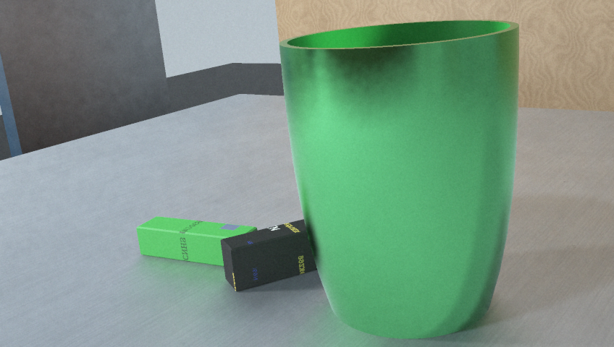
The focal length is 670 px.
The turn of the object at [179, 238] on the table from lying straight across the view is 27 deg.
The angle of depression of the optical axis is 17 deg.
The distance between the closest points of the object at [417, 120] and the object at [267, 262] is 1.1 cm.
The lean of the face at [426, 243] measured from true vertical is 7 deg.
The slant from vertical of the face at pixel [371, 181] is 2 deg.
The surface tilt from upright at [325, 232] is 7 deg.
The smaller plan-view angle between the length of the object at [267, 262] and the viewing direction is 67 deg.
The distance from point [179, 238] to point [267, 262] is 6.2 cm.
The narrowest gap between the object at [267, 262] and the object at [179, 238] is 0.7 cm.
